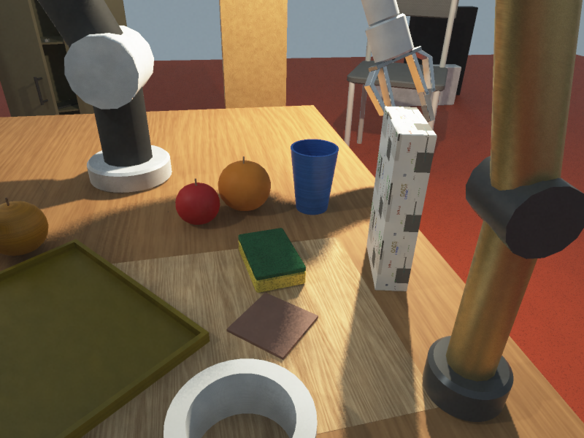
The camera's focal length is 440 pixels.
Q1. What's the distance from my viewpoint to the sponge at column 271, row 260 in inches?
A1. 20.0 inches

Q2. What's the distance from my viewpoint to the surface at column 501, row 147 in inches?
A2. 10.4 inches

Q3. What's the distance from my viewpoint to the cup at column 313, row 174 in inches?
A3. 23.9 inches

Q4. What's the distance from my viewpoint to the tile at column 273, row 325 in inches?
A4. 17.6 inches

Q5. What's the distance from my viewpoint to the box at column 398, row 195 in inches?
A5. 17.4 inches

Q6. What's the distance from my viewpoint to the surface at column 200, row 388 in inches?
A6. 12.9 inches

